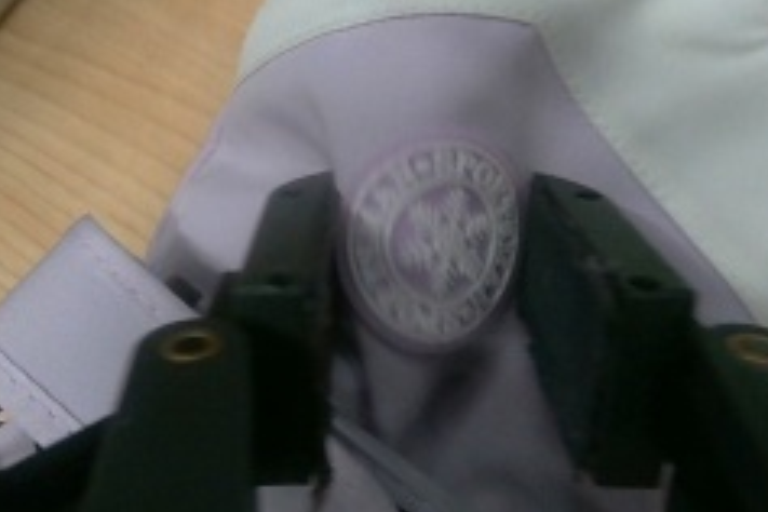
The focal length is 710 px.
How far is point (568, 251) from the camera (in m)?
0.085
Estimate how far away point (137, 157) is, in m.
0.197
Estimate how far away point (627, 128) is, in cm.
14.3
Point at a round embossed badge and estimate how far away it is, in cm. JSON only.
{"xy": [432, 241], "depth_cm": 10.1}
